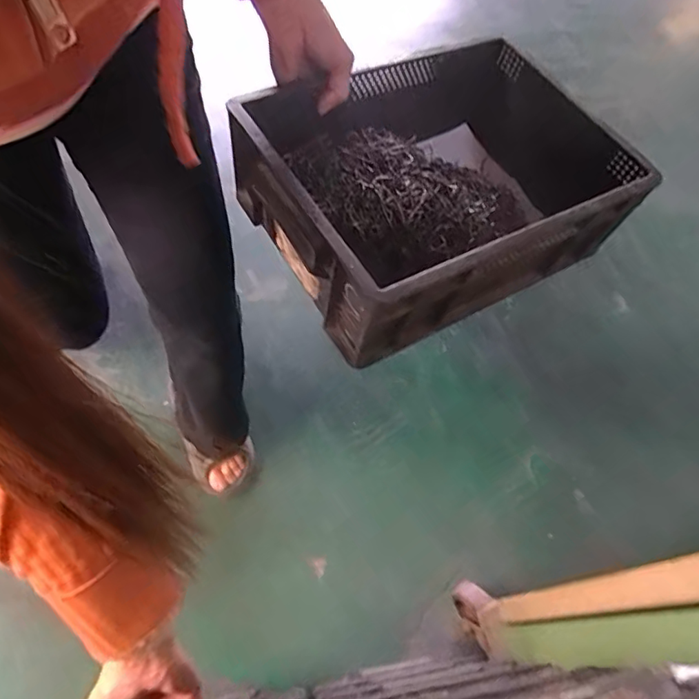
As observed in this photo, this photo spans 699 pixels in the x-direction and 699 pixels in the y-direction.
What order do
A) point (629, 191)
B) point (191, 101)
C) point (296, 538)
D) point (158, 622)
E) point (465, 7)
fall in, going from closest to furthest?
point (158, 622)
point (629, 191)
point (191, 101)
point (296, 538)
point (465, 7)

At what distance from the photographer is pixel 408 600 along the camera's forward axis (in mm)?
898

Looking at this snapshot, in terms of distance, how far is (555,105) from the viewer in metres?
0.549

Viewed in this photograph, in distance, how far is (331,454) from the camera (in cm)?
101.5

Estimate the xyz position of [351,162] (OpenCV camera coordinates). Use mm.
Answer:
(2, -176, 496)

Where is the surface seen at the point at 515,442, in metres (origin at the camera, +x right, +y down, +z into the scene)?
(0.329, 0.185, 1.046)

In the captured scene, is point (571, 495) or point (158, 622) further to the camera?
point (571, 495)

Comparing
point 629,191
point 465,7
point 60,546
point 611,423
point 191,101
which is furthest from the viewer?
point 465,7

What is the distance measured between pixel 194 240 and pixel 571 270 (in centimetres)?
100.6

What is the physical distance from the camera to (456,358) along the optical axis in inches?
44.01

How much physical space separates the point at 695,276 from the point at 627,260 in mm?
155

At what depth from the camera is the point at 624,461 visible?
106.4cm

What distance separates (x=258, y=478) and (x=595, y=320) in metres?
0.840

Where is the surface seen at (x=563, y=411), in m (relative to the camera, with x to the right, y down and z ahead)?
(0.446, 0.128, 1.098)

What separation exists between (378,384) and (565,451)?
1.306 feet

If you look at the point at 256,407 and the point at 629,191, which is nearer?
the point at 629,191

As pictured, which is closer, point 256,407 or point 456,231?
point 456,231

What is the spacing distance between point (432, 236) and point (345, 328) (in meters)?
0.124

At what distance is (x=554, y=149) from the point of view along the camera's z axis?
56.9 centimetres

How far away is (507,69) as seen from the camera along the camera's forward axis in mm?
576

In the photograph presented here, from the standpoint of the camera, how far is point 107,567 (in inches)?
13.95

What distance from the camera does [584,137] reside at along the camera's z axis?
53.2cm

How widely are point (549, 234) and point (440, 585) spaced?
0.667 meters
